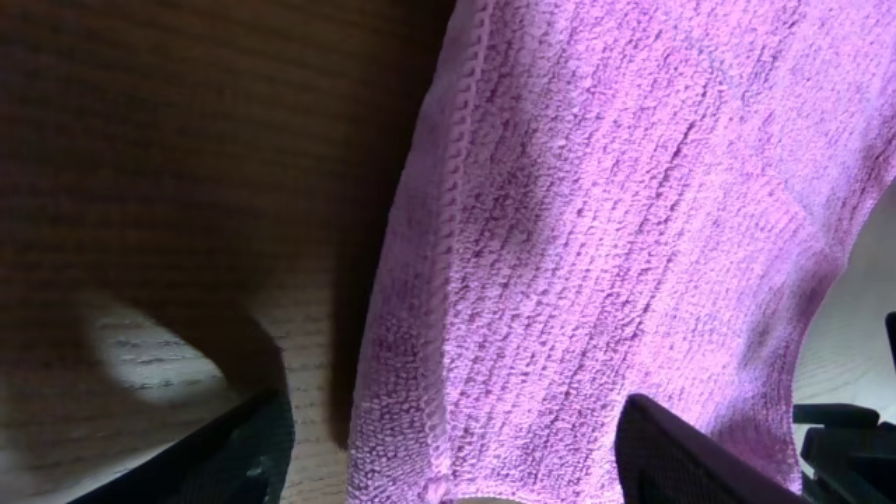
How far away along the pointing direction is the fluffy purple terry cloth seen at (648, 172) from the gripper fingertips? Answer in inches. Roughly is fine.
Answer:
3 in
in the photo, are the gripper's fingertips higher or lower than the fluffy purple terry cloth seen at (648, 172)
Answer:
lower
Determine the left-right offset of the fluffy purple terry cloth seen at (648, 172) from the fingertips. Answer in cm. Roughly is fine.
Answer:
7 cm right
